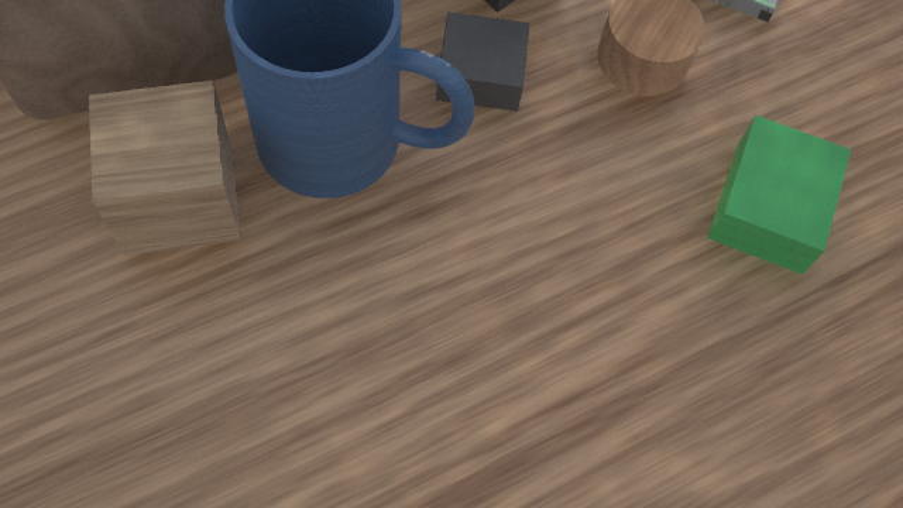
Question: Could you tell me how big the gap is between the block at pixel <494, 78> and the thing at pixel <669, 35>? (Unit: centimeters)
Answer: 3.9

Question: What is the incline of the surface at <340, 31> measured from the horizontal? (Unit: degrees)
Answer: 90

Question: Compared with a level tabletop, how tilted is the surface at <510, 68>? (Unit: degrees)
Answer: 0

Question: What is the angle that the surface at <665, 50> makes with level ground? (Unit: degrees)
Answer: 0

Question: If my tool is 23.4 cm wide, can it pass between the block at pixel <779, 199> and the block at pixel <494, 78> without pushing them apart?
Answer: Nope.

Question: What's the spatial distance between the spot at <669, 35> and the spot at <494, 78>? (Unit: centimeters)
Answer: 9.3

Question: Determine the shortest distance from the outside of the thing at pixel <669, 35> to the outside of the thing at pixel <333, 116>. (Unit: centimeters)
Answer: 9.8

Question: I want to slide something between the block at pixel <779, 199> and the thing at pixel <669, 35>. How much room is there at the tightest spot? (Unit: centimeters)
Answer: 4.4

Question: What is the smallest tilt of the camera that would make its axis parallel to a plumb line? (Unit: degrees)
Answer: 26

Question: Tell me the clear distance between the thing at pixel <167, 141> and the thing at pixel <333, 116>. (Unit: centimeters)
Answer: 1.2

